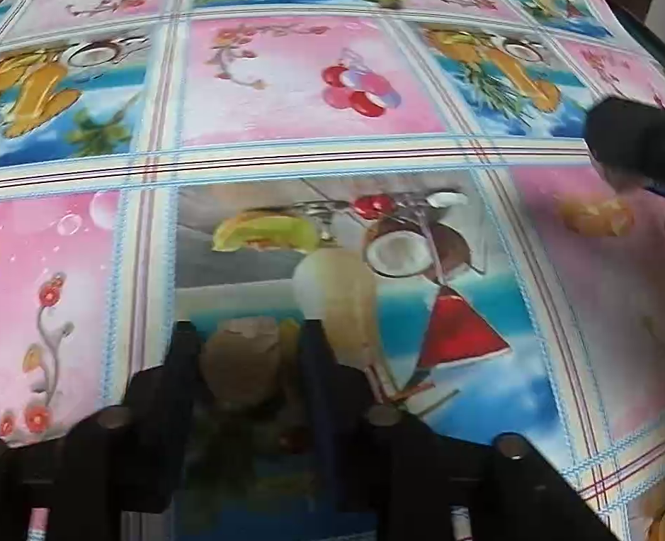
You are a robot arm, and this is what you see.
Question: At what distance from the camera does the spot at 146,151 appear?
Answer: It's roughly 16.4 centimeters from the lens.

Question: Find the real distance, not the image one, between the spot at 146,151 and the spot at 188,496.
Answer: Just about 13.4 centimeters.

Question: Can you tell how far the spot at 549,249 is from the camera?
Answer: 16.4 centimeters, roughly.

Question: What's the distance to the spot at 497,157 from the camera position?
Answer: Roughly 18.9 centimeters from the viewpoint.

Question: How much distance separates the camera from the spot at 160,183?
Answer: It's about 15.6 centimeters away.

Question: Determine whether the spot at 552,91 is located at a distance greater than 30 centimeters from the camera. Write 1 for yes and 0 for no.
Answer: 0

